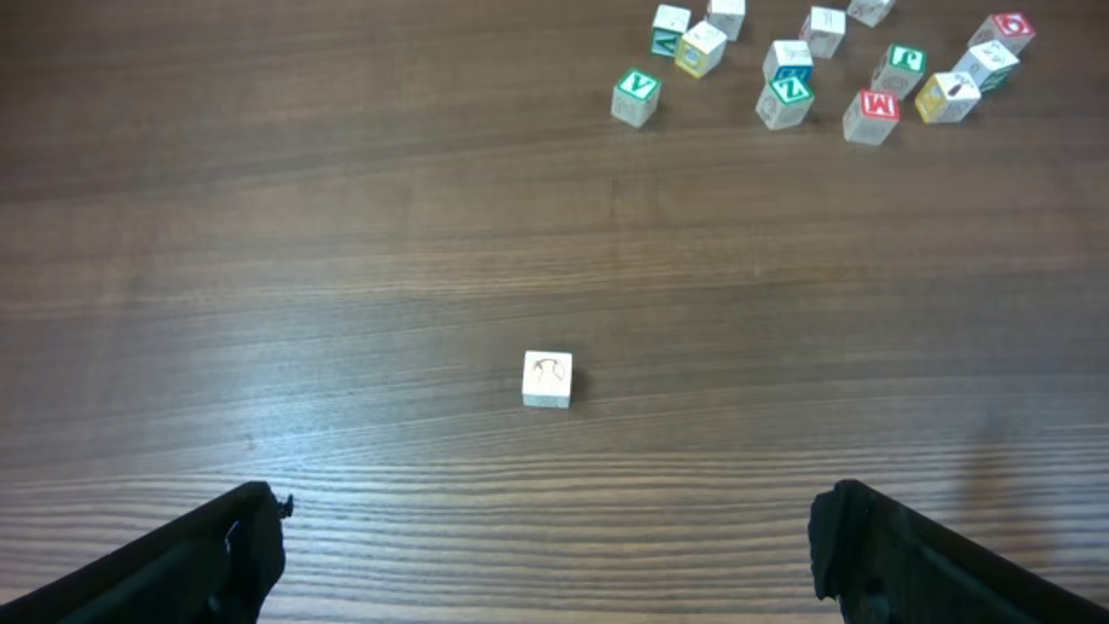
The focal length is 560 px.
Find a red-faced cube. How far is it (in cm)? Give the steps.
Pixel: (872, 115)
Endpoints: (871, 91), (871, 144)
Size in pixels = 144 − 91 = 53 px
Actual size ≈ 4.3 cm
Distance = focal length × actual size / size in pixels = 560 × 4.3 / 53 = 45.4 cm
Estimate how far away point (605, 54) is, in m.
0.52
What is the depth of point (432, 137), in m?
0.48
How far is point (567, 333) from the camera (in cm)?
40.2
